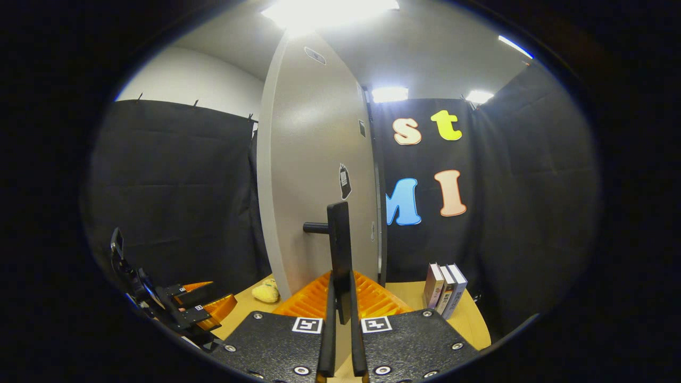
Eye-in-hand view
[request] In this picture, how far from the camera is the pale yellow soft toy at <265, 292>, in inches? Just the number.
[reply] 23.2
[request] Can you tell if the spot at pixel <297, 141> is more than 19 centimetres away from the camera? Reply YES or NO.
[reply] NO
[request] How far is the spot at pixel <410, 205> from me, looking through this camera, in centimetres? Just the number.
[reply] 93.0
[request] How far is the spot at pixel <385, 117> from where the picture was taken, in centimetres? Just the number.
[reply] 105.6
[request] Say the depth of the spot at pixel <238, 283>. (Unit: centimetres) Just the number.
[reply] 92.8
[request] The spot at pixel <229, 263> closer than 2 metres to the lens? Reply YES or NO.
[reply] YES
